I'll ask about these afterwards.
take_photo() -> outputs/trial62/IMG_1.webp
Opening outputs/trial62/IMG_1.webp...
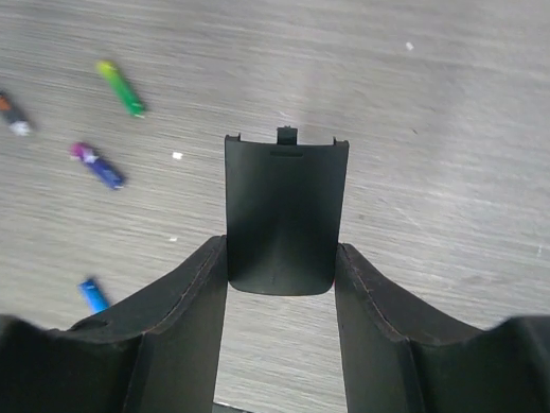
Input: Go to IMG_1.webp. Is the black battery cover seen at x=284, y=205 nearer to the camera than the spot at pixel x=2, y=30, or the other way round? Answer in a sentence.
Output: The black battery cover seen at x=284, y=205 is the nearer one.
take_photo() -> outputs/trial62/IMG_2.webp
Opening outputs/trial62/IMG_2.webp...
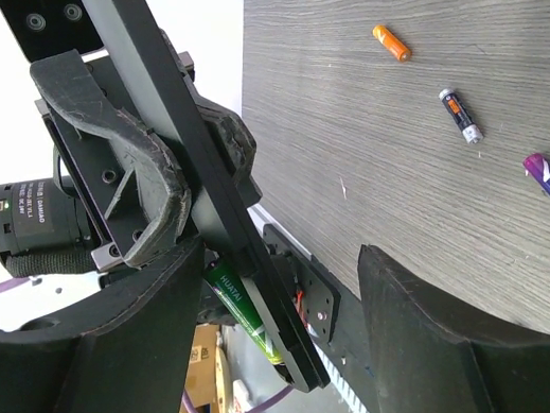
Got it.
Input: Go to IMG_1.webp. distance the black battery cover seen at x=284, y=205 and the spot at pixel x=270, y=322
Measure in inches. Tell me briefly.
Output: Roughly 7.9 inches in a straight line.
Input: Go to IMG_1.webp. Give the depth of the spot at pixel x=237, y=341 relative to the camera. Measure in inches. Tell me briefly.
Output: Close to 12.6 inches.
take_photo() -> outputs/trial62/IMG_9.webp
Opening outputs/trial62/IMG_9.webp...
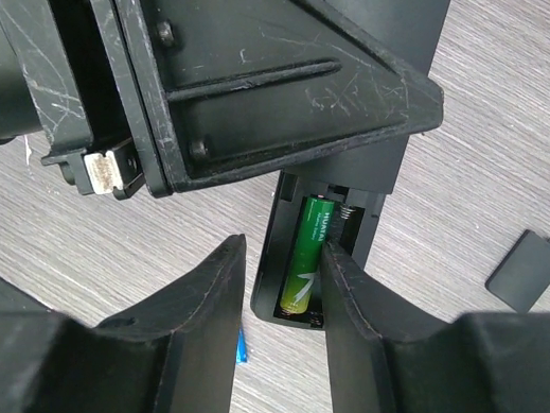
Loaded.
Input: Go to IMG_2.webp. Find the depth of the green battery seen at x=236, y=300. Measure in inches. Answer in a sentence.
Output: It's about 5.7 inches away.
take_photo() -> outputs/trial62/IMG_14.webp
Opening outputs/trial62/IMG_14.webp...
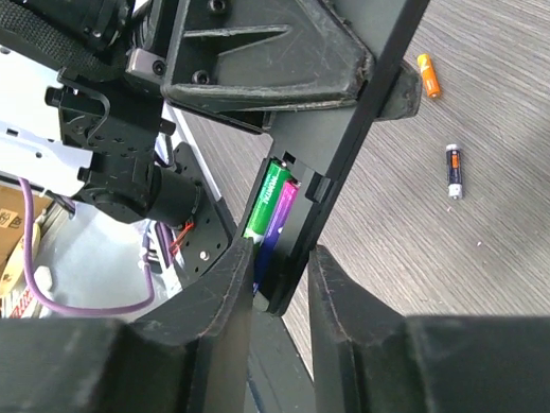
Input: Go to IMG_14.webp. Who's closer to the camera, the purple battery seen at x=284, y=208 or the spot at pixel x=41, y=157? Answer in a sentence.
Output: I'd say the purple battery seen at x=284, y=208.
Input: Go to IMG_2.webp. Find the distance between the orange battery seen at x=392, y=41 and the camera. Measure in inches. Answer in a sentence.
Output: The orange battery seen at x=392, y=41 sits about 12.3 inches away.
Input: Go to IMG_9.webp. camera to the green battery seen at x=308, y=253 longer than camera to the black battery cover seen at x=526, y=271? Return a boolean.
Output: false
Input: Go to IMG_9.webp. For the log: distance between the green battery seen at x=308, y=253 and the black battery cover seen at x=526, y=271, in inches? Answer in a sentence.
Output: It comes to 9.8 inches.
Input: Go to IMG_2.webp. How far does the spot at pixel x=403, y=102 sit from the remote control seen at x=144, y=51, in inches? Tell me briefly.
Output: Approximately 10.0 inches.
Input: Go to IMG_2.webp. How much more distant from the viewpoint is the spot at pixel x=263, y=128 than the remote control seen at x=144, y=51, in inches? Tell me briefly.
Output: Estimated 19.0 inches.
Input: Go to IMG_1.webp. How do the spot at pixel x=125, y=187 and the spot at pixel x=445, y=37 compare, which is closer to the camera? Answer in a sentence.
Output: The nearer one is the spot at pixel x=445, y=37.
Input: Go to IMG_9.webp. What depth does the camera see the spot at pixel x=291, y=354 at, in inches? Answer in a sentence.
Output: It's 12.9 inches away.
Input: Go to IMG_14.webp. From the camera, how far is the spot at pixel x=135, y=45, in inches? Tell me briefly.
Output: Roughly 8.9 inches from the viewpoint.
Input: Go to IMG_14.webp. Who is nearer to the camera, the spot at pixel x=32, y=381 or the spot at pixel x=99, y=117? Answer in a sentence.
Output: The nearer one is the spot at pixel x=32, y=381.
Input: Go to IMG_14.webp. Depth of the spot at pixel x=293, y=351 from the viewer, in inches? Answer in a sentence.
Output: It's 14.3 inches away.
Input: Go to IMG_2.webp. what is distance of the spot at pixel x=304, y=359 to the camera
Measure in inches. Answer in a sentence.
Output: The depth is 5.3 inches.
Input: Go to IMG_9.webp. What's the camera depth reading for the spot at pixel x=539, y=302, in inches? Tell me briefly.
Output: Roughly 12.3 inches from the viewpoint.
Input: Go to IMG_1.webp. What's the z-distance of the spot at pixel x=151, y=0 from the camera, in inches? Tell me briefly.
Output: Close to 11.0 inches.
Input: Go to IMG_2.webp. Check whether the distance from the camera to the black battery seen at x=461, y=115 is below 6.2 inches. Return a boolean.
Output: false
